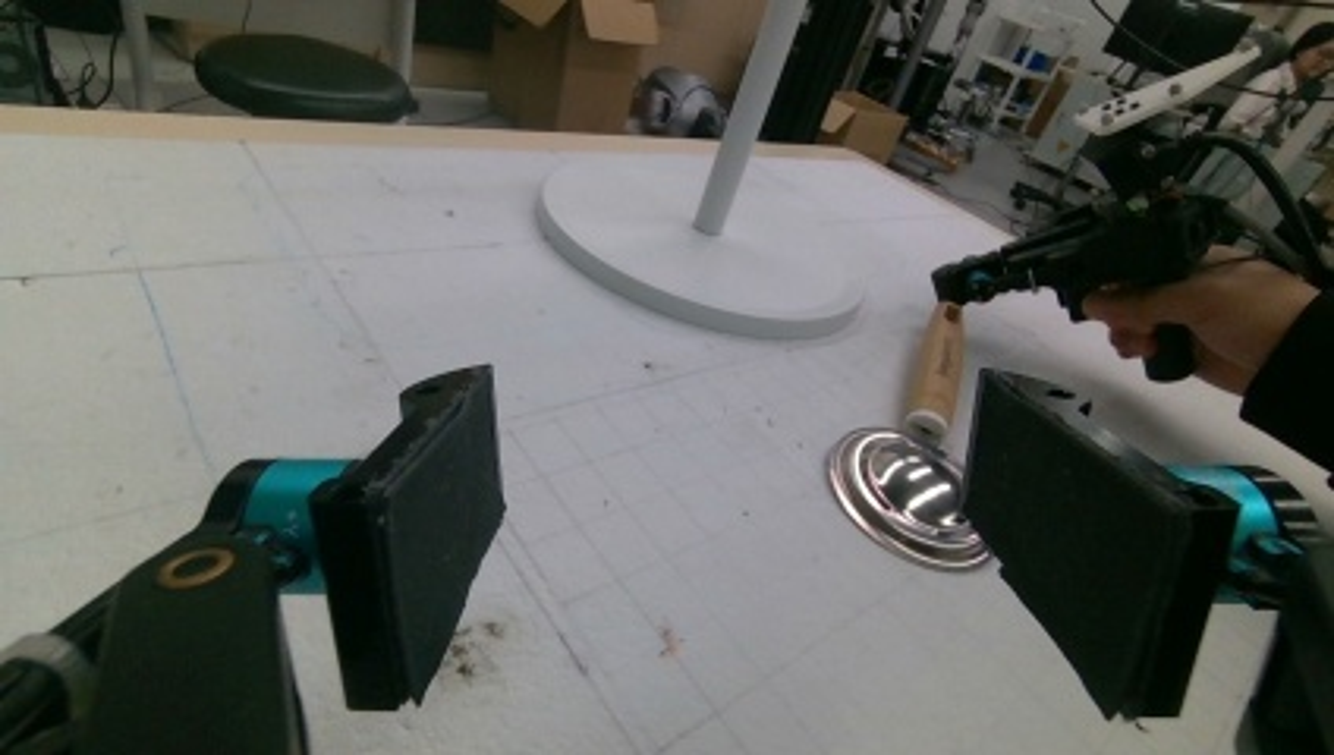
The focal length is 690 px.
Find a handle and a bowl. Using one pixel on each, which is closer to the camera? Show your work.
Handle: pixel (939, 366), depth: about 35.3 cm
Bowl: pixel (904, 486), depth: about 28.9 cm
Depths: 28.9 < 35.3
Answer: bowl
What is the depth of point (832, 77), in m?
1.483
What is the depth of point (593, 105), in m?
2.277
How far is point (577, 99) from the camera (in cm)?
223.4
